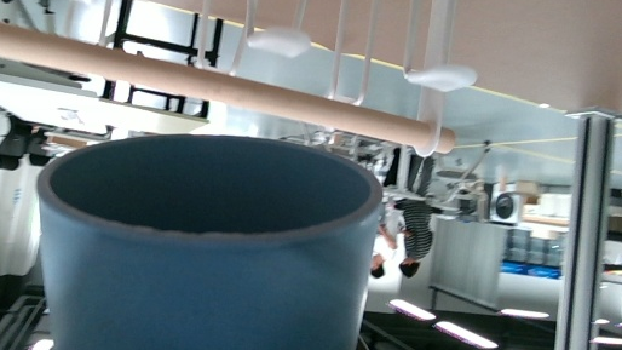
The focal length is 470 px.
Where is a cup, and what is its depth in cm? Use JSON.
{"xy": [206, 285], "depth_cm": 7.5}
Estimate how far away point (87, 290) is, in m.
0.080
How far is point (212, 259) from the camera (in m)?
0.073
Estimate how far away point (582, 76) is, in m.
0.607
